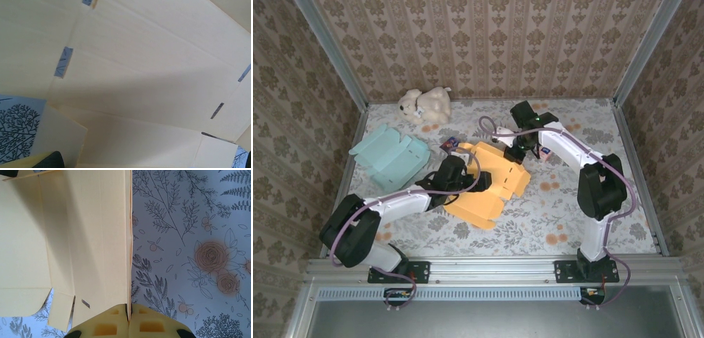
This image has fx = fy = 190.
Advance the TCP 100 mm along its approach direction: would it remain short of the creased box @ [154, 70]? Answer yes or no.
no
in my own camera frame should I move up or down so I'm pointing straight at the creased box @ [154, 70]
up
